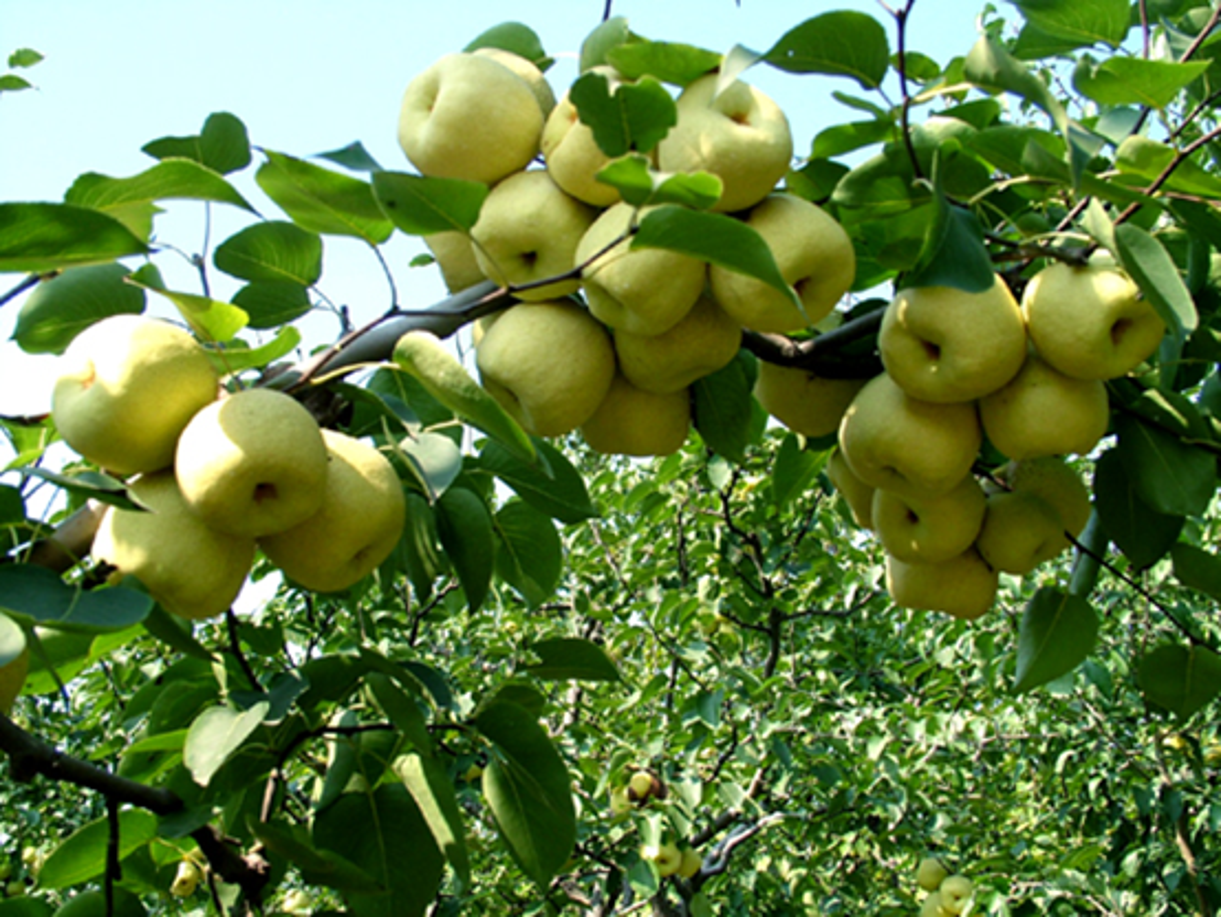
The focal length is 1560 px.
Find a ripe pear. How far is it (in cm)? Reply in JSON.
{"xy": [131, 393], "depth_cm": 68.2}
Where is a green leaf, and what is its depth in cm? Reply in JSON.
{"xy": [527, 792], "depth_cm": 88.4}
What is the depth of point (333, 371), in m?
0.74
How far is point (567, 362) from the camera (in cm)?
77.1
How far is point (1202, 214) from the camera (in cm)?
78.5
